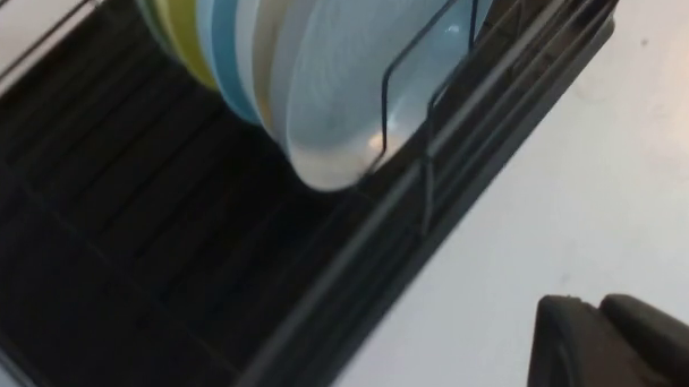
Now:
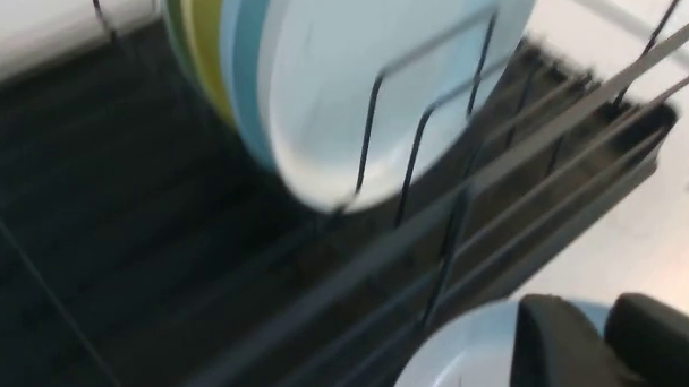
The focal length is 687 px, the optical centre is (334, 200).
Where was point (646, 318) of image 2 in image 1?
on the gripper
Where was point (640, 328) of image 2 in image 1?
on the gripper
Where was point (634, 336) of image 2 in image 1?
on the gripper
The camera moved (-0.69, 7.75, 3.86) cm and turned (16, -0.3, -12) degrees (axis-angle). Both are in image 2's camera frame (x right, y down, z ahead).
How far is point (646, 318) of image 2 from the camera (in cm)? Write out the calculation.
Match in image 1: it moves with the camera, so can't triangulate
Estimated depth ≈ 10.3 cm
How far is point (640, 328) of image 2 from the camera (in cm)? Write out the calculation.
Match in image 1: it moves with the camera, so can't triangulate
Estimated depth ≈ 10.1 cm
